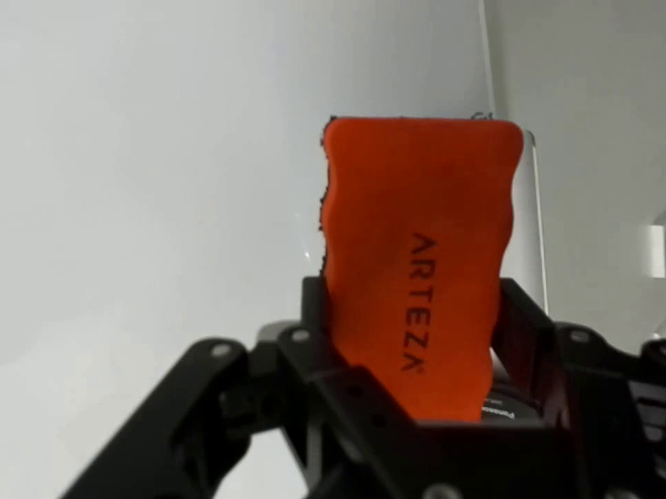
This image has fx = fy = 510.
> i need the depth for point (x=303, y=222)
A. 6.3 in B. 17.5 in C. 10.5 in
C
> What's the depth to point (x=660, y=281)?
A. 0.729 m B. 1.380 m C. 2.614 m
A
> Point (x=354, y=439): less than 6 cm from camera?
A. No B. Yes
A
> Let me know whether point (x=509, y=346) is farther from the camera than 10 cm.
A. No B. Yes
B
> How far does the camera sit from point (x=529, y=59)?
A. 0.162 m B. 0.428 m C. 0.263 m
B
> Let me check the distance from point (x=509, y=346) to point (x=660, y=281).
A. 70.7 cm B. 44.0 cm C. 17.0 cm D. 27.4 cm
A
